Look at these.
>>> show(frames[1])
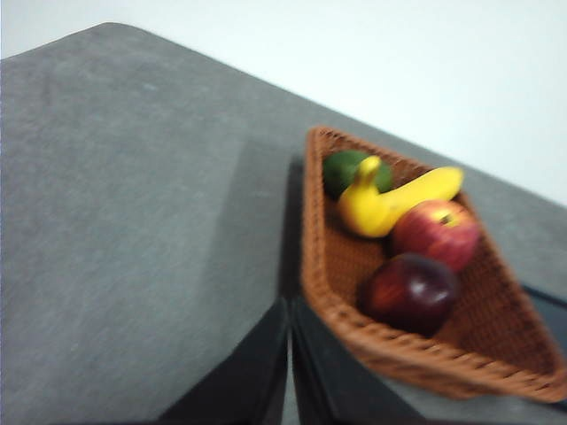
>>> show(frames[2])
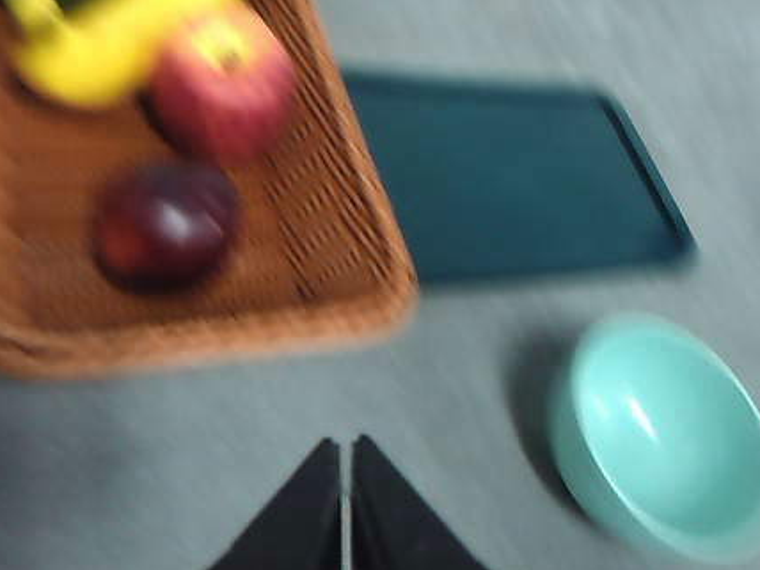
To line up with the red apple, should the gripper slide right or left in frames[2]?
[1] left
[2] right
1
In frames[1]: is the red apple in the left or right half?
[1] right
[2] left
1
